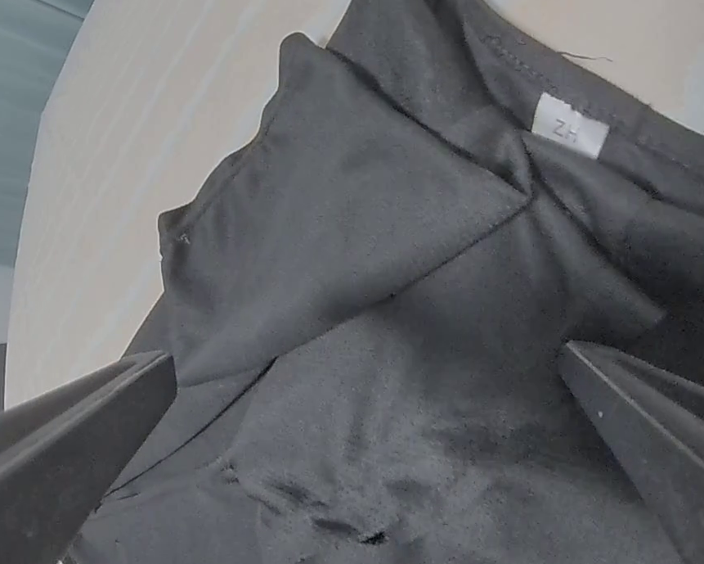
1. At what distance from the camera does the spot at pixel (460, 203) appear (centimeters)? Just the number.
10.4
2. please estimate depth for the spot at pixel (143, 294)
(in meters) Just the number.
0.288
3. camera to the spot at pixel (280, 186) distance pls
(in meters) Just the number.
0.177
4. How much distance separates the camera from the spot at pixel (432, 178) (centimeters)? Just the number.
11.0
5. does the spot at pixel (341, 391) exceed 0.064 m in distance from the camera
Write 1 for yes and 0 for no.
1
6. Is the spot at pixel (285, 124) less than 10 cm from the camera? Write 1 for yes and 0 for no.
0
